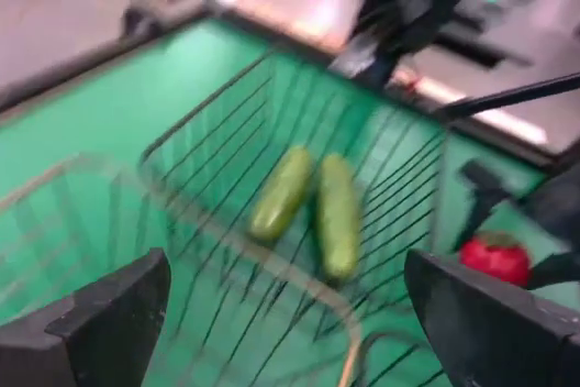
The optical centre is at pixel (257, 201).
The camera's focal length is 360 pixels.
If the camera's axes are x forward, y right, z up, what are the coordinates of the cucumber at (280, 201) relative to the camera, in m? (0.372, 0.024, 0.000)
